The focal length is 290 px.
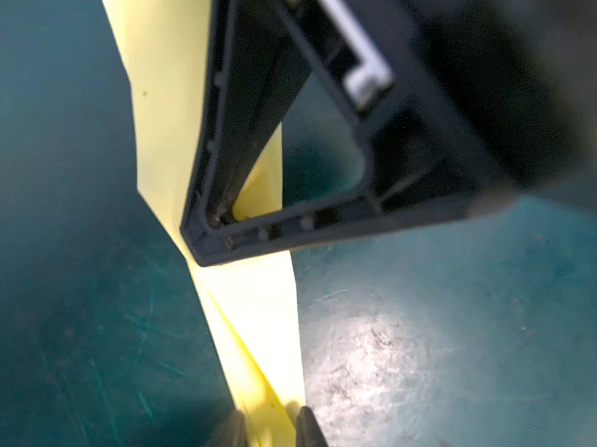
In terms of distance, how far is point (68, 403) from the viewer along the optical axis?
0.084 meters

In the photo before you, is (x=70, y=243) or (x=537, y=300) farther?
(x=537, y=300)

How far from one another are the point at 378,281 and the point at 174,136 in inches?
3.71

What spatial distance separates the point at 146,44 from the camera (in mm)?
115

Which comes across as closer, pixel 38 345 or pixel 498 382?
pixel 38 345

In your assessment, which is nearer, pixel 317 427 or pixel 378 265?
pixel 317 427

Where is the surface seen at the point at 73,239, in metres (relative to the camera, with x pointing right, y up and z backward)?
(-0.080, -0.005, -0.095)

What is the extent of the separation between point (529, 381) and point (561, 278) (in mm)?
42

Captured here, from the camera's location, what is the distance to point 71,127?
0.103m

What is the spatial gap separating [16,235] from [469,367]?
17.0cm

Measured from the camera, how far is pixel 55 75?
10.6 cm

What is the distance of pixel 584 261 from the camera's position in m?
0.134

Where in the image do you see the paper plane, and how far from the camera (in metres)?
(255,310), 0.101 metres

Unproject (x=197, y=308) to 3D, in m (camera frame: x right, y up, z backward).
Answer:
(-0.036, -0.028, -0.099)

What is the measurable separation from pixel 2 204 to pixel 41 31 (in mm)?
67

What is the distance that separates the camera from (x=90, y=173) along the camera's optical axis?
0.332 ft

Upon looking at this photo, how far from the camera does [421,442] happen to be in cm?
10.5

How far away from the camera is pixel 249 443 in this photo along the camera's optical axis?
0.091m
